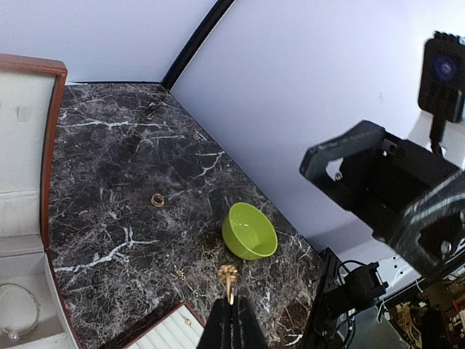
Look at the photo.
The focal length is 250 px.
In image terms, the vertical direction the green bowl @ (249, 234) must move to reach the box @ (31, 81) is up.
The box @ (31, 81), compared to the green bowl @ (249, 234), appears on the left side in the image.
the box @ (31, 81) is the destination; in depth from the camera, the green bowl @ (249, 234) goes closer
